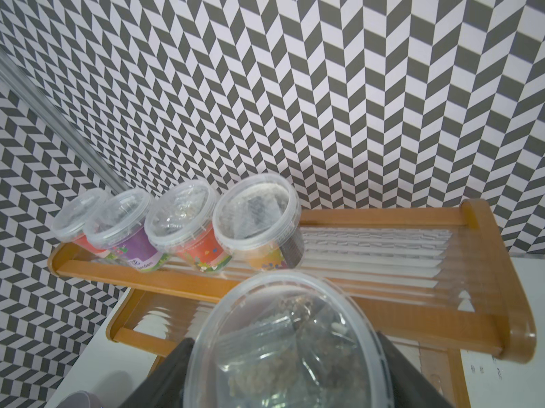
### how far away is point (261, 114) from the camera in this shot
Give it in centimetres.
40.2

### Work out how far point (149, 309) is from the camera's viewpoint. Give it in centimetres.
37.9

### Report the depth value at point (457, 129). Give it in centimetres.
33.1

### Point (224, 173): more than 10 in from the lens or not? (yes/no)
yes

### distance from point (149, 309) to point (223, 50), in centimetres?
41.0

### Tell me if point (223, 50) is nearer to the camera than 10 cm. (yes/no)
no

